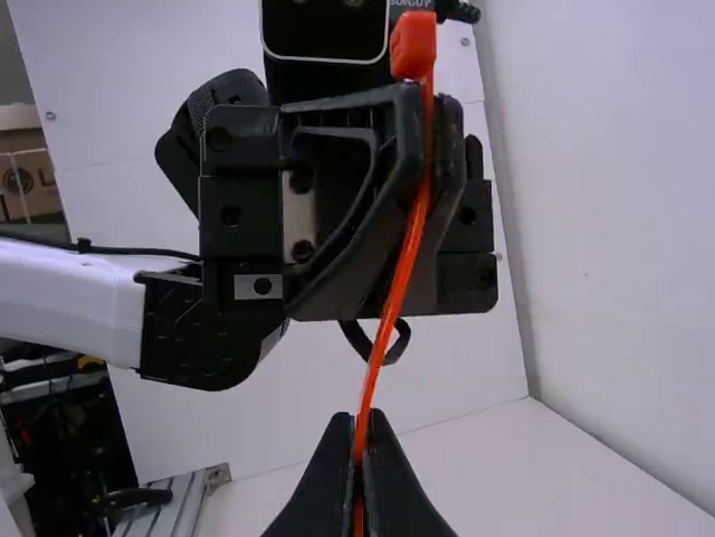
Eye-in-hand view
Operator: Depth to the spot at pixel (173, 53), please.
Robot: 72.7 cm.
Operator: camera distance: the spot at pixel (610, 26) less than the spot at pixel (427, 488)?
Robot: Yes.
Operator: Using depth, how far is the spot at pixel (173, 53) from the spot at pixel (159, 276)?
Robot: 65.2 cm.
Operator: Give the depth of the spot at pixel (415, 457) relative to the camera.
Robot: 77.6 cm.
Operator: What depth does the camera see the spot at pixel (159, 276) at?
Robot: 23.1 cm.
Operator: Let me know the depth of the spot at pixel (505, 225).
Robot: 88.2 cm.
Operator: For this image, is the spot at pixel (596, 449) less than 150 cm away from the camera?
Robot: Yes.
